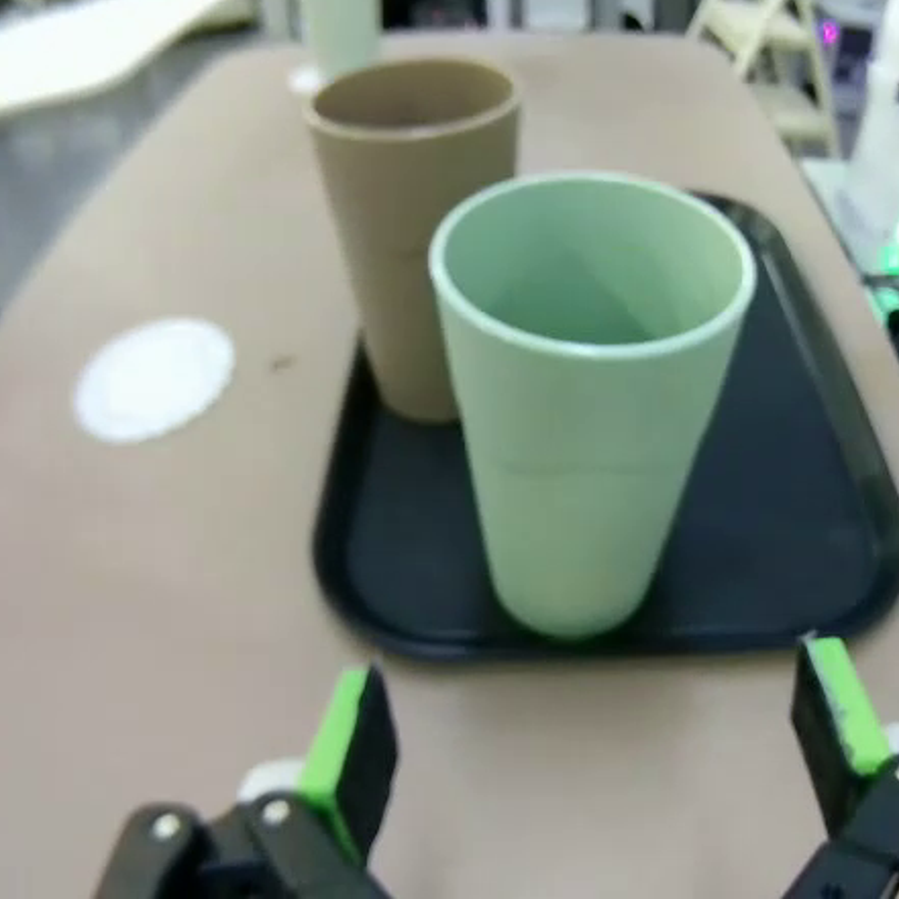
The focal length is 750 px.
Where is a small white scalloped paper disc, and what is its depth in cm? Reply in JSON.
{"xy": [160, 374], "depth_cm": 38.9}
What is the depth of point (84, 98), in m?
0.82
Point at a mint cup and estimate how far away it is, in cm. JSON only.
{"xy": [596, 288], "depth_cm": 24.5}
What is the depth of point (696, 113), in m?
0.62
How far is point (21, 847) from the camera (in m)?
0.21
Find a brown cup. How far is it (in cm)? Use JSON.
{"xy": [414, 135], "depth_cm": 24.8}
